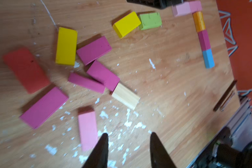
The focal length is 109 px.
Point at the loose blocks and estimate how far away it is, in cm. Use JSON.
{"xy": [93, 50], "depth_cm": 20.1}
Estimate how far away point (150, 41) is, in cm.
27.3
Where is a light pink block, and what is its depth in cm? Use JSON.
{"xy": [88, 130], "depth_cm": 19.2}
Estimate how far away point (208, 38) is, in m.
0.354
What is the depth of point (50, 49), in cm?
18.5
